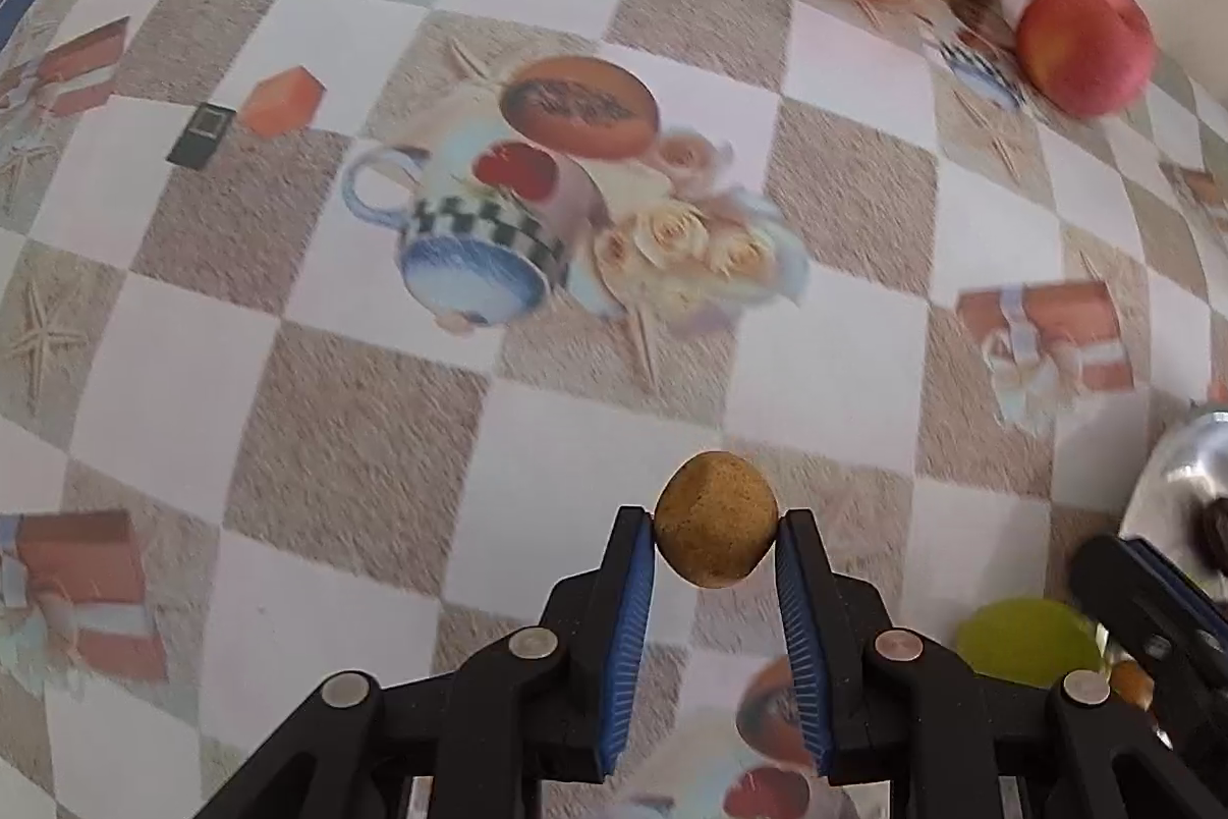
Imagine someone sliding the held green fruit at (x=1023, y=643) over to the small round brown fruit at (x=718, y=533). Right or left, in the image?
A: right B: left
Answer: B
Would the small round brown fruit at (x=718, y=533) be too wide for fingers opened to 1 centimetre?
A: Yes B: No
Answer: A
